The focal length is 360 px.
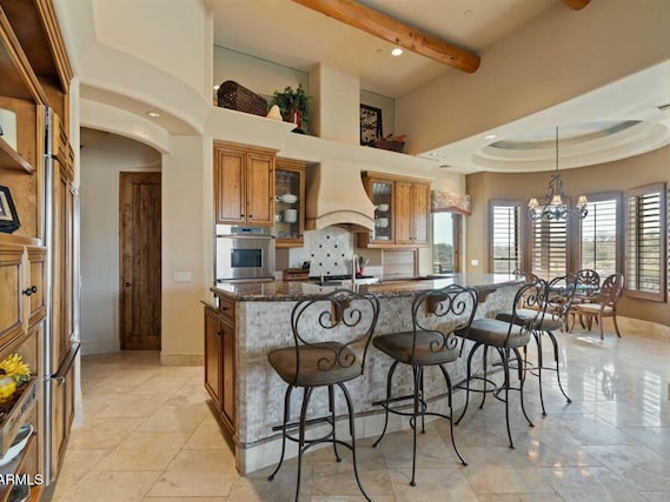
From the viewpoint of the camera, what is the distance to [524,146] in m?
7.03

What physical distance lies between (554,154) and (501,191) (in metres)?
1.13

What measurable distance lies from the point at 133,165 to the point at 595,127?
721 centimetres

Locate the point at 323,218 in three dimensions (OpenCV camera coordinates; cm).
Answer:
(-17, -47, 521)

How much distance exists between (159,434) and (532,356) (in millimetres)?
4293

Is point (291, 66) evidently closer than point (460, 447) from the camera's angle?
No

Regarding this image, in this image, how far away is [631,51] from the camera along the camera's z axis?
11.1ft

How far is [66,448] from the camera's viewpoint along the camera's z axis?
7.57 feet

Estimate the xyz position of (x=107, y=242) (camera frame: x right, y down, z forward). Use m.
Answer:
(-2.91, -0.11, 4.64)

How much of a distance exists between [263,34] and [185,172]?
210 cm

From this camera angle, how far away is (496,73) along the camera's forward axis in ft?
15.4

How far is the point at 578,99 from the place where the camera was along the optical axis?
3.87 m

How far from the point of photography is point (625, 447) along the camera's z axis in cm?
247

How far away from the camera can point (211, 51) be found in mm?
3925

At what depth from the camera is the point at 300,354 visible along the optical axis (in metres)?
2.13

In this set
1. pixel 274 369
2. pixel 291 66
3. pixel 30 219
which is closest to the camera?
pixel 30 219

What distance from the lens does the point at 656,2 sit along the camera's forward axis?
3.21 metres

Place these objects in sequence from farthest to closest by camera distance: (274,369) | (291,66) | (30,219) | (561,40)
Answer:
(291,66) > (561,40) > (274,369) > (30,219)

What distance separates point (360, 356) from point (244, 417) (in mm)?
876

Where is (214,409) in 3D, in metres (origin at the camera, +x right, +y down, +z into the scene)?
(-1.02, 1.34, 3.07)

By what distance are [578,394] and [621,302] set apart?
427cm

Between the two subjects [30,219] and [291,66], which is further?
[291,66]

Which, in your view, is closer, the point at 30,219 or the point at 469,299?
the point at 30,219
